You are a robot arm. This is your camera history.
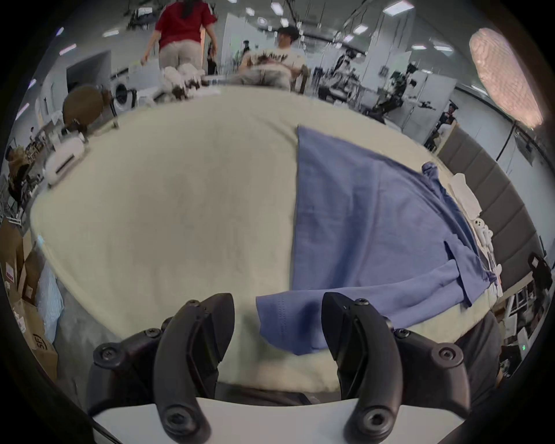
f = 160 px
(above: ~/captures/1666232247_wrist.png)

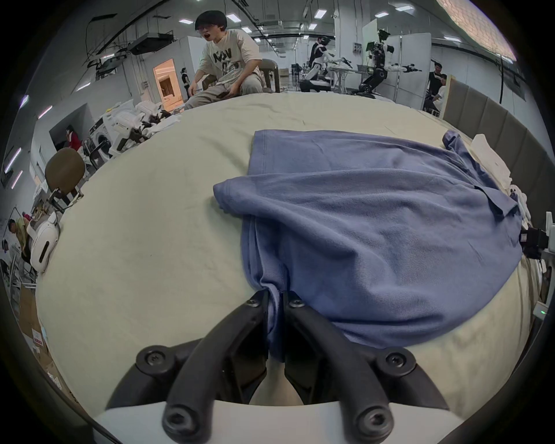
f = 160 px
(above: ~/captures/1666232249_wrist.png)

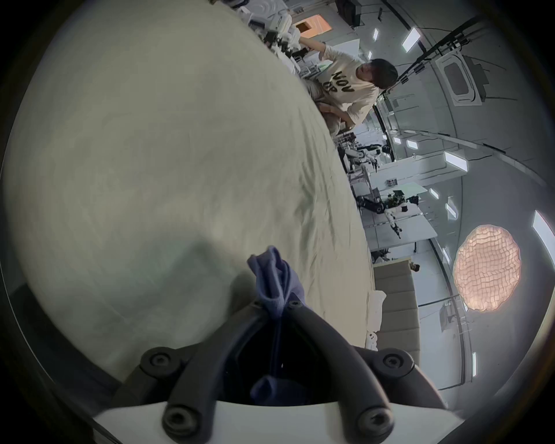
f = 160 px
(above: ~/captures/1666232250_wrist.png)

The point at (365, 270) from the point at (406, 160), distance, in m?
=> 6.102
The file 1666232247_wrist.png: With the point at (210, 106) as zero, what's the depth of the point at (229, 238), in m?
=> -0.260
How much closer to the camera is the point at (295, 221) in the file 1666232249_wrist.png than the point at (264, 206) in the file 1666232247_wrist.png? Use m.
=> 0.076
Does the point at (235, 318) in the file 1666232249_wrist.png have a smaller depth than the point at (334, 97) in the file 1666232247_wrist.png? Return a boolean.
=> true
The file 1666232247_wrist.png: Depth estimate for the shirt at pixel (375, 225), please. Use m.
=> 0.211
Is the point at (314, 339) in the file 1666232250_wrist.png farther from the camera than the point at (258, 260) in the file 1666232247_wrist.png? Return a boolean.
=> false
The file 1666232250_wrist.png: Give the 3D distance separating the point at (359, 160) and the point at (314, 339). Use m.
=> 4.625
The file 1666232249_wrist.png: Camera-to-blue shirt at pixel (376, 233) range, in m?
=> 0.123
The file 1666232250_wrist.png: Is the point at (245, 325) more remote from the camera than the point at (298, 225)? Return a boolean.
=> false
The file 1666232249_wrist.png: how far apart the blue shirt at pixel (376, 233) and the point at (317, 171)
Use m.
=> 0.093
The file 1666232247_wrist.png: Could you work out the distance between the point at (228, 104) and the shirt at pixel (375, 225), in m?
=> 0.560
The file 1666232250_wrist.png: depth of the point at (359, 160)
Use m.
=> 3.793
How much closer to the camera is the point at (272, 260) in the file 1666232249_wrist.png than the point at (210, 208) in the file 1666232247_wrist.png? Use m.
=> 0.064
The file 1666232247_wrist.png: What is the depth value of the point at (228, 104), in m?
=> 0.448
